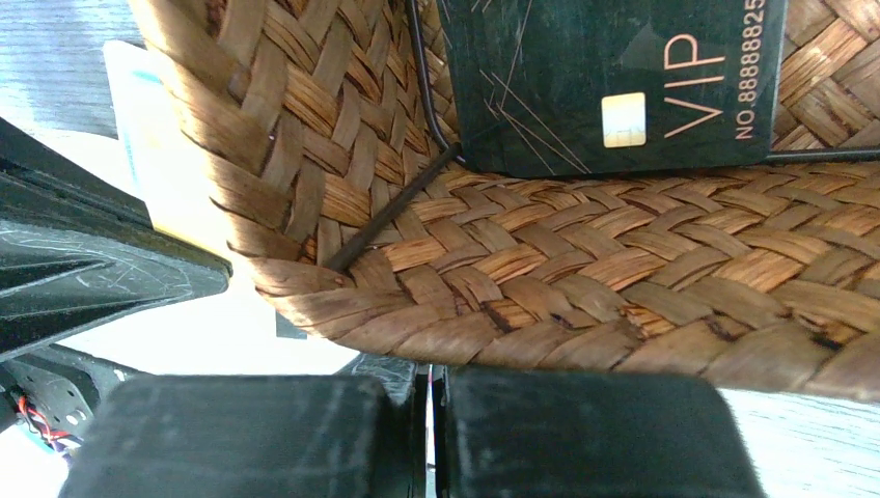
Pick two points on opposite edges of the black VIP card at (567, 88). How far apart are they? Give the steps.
Physical size ≈ 6.6 cm
Edges: (454, 88), (776, 88)
Size in the image = 776 - 454 = 322 px
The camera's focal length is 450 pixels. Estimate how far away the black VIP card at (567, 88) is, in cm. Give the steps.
Distance from the camera = focal length × physical size / size in the image = 450 × 6.6 / 322 = 9.2 cm
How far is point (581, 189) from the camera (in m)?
0.098
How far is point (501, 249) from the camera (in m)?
0.078
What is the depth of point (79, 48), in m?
0.158
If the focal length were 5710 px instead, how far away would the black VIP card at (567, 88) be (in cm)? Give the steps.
Distance from the camera = focal length × physical size / size in the image = 5710 × 6.6 / 322 = 117.0 cm
